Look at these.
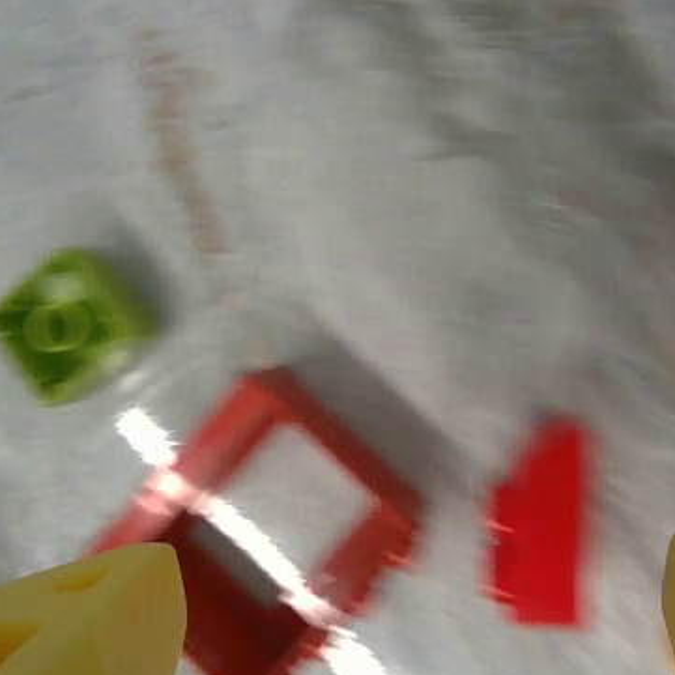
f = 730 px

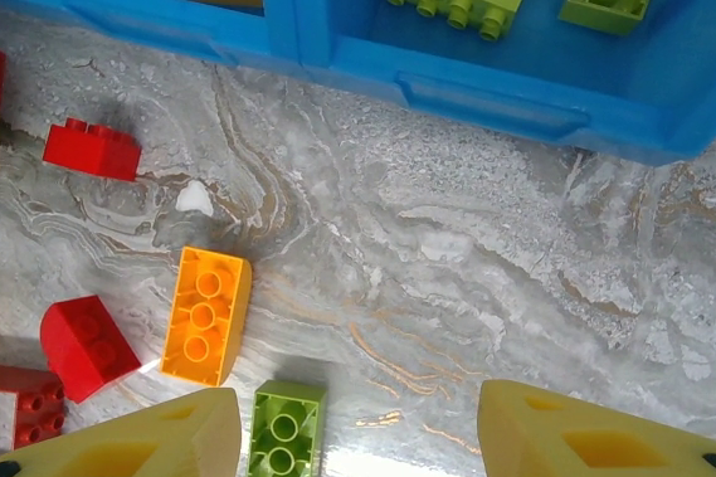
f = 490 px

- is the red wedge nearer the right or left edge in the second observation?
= left
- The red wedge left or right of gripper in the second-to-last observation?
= right
